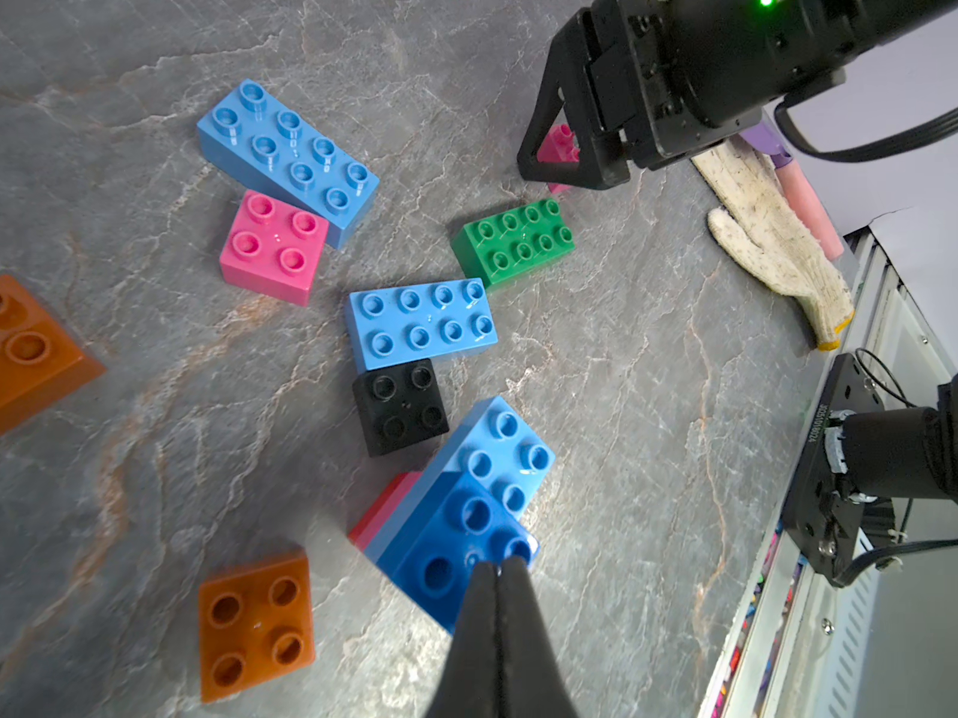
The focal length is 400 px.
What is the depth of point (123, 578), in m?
0.133
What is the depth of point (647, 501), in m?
0.240
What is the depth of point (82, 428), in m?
0.137
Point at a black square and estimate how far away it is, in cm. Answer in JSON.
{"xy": [402, 405], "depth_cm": 16.9}
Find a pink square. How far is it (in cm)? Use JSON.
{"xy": [273, 245], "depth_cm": 15.9}
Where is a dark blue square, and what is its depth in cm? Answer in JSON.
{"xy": [443, 559], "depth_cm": 10.2}
